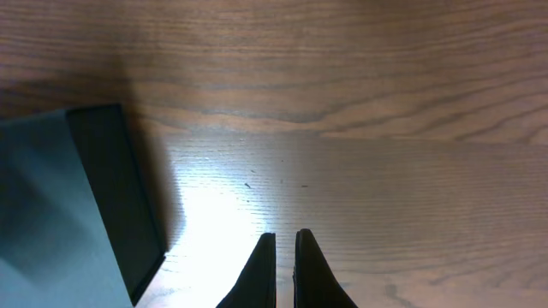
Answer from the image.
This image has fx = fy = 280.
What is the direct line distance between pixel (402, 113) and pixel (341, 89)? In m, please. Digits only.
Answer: 0.070
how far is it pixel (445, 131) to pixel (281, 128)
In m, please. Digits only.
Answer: 0.174
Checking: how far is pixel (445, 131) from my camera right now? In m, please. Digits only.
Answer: 0.291
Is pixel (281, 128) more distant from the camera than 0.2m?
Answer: yes
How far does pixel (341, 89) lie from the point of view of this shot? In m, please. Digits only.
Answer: 0.283
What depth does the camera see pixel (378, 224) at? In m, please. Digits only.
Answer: 0.317
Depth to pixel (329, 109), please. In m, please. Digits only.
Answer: 0.288
